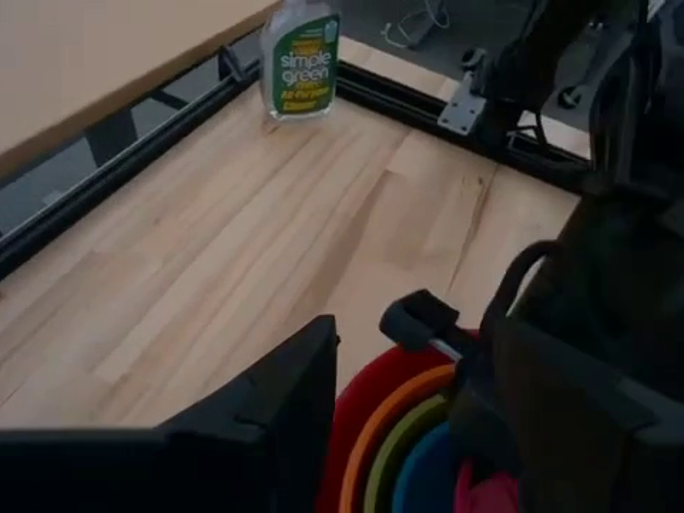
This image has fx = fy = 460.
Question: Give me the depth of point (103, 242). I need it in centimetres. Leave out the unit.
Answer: 49.8

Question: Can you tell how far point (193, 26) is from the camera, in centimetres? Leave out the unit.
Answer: 72.4

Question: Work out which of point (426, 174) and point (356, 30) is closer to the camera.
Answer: point (426, 174)

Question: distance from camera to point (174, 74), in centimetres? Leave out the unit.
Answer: 67.3

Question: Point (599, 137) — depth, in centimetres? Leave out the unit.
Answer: 20.2

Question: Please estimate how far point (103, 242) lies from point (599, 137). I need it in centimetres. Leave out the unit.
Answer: 47.1

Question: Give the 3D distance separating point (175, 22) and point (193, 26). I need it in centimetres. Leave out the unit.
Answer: 2.7

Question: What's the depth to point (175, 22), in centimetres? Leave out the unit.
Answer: 72.5

